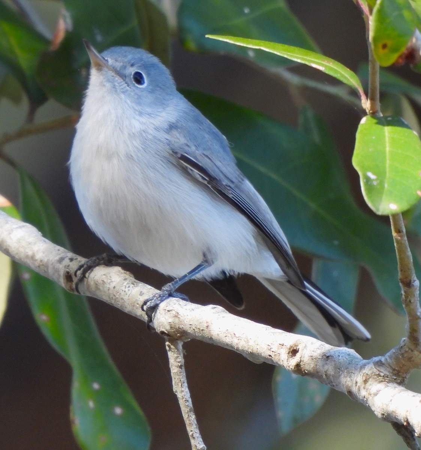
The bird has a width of 0.047 metres.
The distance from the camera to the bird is 0.186 metres.
